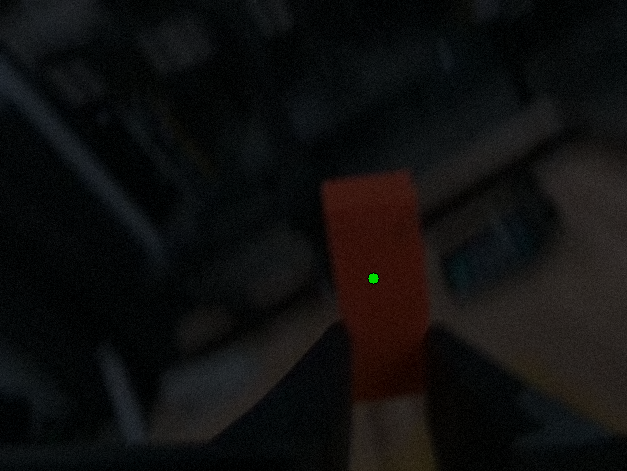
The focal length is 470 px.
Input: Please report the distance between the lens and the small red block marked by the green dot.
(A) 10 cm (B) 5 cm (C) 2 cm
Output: A
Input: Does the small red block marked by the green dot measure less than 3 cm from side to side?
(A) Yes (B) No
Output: A
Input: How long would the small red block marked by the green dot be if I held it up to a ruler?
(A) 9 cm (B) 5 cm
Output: B
